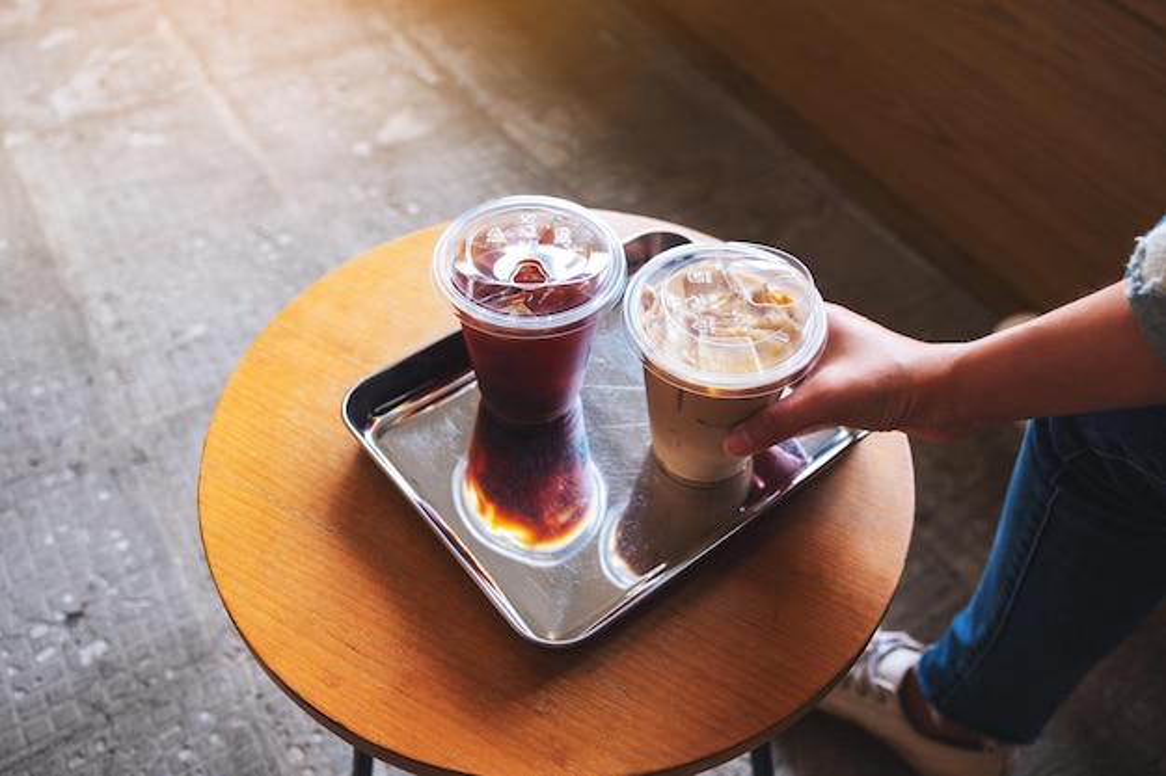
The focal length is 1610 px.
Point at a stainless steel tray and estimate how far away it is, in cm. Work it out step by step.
Pixel: (596, 464)
Endpoints: (351, 430), (753, 520)
Span in pixels = √((753 - 351)² + (520 - 430)²) = 412 px
Actual span ≈ 22.0 cm
Distance = focal length · actual span / span in pixels = 1610 · 22.0 / 412 = 86.0 cm
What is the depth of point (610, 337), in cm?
95.3
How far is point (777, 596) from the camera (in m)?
0.819
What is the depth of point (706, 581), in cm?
82.1
